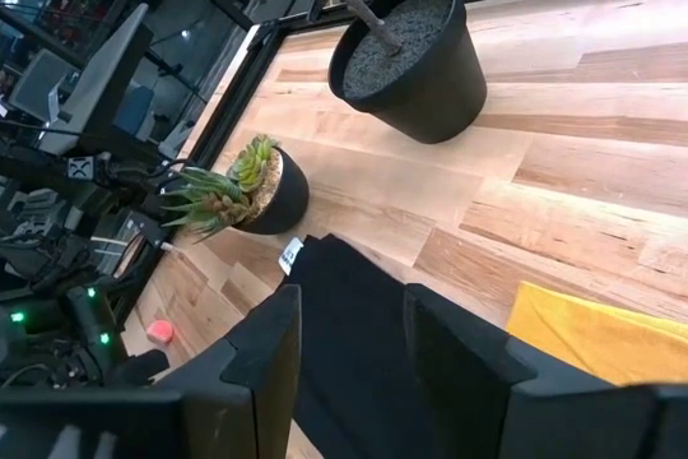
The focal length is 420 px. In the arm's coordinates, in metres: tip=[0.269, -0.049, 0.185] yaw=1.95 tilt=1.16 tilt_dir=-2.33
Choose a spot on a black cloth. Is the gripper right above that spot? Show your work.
Black cloth: pixel (363, 416)
Going straight down, the gripper lands at: (590, 416)
Offset right in the image ≈ -0.143 m
Offset up in the image ≈ 0.017 m
Image right, in the arm's axes = (cos(yaw), sin(yaw)) = (cos(1.95), sin(1.95)) = (-0.370, 0.929)
Image up, in the arm's axes = (-sin(yaw), cos(yaw)) = (-0.929, -0.370)
Move = offset right × image right + offset up × image up = -0.143 × (-0.370, 0.929) + 0.017 × (-0.929, -0.370) = (0.037, -0.139) m
New position = tip + move = (0.269, -0.049) + (0.037, -0.139) = (0.306, -0.188) m
Length of the move = √(0.037² + (-0.139)²) = 0.144 m
Lined up (within 0.02 m)? 0.144 ≥ 0.02, so no
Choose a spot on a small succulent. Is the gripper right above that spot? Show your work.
Small succulent: pixel (247, 172)
Going straight down, the gripper lands at: (590, 416)
Offset right in the image ≈ -0.222 m
Offset up in the image ≈ 0.263 m
Image right, in the arm's axes = (cos(yaw), sin(yaw)) = (cos(1.95), sin(1.95)) = (-0.370, 0.929)
Image up, in the arm's axes = (-sin(yaw), cos(yaw)) = (-0.929, -0.370)
Move = offset right × image right + offset up × image up = -0.222 × (-0.370, 0.929) + 0.263 × (-0.929, -0.370) = (-0.162, -0.304) m
New position = tip + move = (0.269, -0.049) + (-0.162, -0.304) = (0.107, -0.353) m
Length of the move = √((-0.162)² + (-0.304)²) = 0.344 m
Lined up (within 0.02 m)? 0.344 ≥ 0.02, so no
